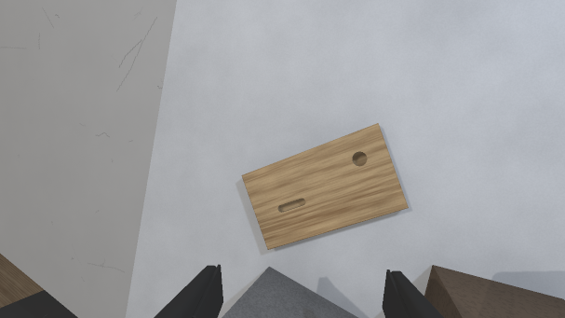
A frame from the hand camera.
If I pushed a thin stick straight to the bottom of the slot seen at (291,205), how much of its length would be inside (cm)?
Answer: approximately 0.5 cm
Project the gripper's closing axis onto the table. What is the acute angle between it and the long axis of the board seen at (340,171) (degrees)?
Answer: approximately 21 degrees
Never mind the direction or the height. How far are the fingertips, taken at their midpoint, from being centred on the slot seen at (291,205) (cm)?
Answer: approximately 3.0 cm
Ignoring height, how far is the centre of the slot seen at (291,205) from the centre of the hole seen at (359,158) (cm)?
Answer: approximately 4.9 cm
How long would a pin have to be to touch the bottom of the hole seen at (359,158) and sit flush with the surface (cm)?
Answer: approximately 0.6 cm
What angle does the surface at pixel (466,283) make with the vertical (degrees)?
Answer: approximately 0 degrees
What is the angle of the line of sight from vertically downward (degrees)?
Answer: approximately 17 degrees
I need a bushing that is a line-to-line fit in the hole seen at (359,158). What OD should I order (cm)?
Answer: approximately 0.8 cm
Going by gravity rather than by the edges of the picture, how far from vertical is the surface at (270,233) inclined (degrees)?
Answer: approximately 90 degrees
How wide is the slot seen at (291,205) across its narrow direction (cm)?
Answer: approximately 0.5 cm
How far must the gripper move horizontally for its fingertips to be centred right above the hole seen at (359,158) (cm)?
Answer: approximately 5.2 cm
